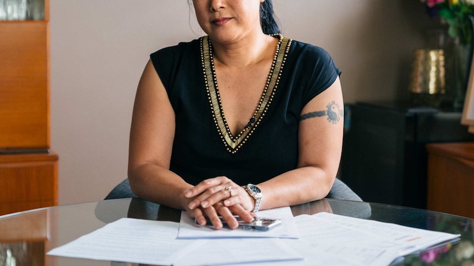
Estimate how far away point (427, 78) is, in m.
3.291
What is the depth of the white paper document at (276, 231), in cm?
128.0
